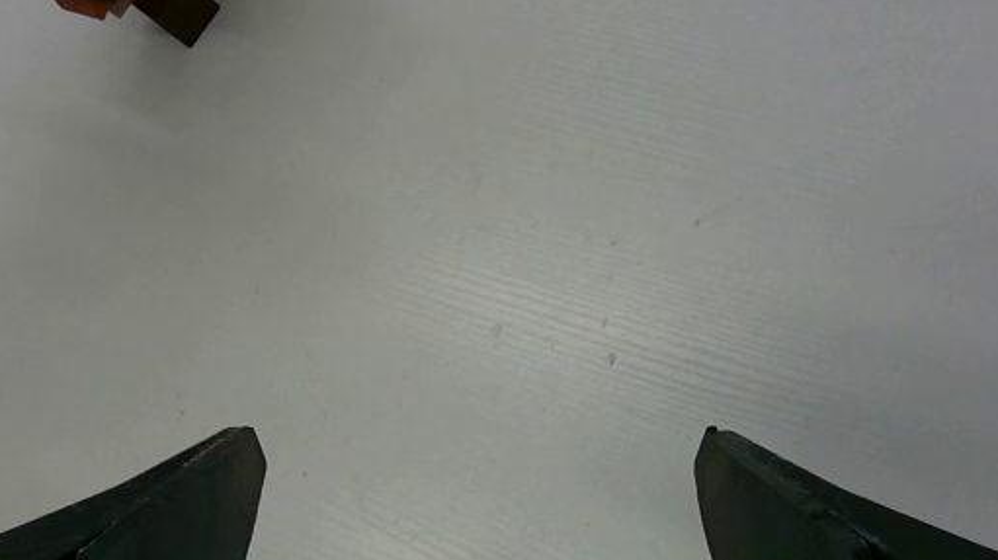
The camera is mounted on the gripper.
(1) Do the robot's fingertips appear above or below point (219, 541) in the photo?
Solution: above
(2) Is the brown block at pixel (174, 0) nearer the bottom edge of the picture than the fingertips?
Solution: no
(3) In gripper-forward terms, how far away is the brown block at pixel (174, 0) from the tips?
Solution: ~12.6 in
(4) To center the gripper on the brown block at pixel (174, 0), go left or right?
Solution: left
